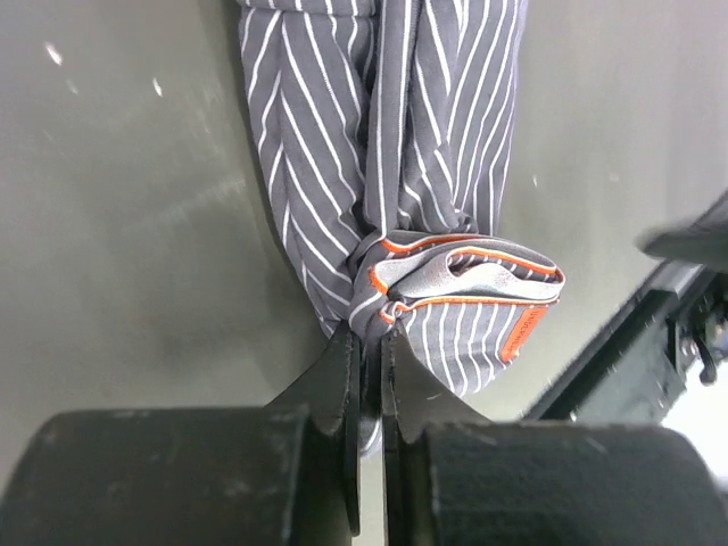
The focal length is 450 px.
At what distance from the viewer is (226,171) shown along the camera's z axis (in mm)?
125

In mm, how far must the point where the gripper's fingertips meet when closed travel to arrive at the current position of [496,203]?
70

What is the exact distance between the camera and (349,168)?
12.5cm

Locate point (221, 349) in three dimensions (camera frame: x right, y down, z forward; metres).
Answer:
(-0.045, 0.023, 0.135)

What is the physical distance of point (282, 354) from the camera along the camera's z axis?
0.148 m

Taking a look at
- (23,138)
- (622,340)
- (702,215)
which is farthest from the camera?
(702,215)

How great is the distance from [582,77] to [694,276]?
0.247 meters

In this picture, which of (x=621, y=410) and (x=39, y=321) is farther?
(x=621, y=410)

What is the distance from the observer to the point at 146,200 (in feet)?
0.374

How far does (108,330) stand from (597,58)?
0.806 ft

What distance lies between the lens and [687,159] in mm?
315

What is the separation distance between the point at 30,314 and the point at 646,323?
36.8 centimetres

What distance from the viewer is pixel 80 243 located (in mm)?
107

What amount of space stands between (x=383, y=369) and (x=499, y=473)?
0.070 meters

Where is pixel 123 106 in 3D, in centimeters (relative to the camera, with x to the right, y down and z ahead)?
(-6.0, -4.1, 10.7)

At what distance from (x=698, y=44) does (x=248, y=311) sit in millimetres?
336

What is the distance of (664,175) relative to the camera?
0.298m

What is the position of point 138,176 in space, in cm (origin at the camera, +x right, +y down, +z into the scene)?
(-5.9, -2.5, 11.2)

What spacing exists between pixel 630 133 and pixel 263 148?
0.232m

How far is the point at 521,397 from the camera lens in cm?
24.7

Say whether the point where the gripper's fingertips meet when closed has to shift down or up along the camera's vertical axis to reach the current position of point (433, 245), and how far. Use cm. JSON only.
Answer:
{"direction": "up", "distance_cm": 2.8}

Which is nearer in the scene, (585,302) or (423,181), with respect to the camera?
(423,181)

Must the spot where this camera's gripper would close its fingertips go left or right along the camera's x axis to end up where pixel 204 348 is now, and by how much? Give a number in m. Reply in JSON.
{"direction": "left", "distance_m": 0.050}

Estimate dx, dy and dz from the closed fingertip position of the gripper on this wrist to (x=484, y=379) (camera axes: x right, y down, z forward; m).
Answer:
(0.043, 0.021, 0.021)

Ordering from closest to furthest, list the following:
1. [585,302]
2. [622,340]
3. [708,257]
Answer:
[708,257]
[585,302]
[622,340]

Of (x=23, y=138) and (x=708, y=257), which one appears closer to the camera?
(x=23, y=138)

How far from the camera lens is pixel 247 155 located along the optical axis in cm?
12.7
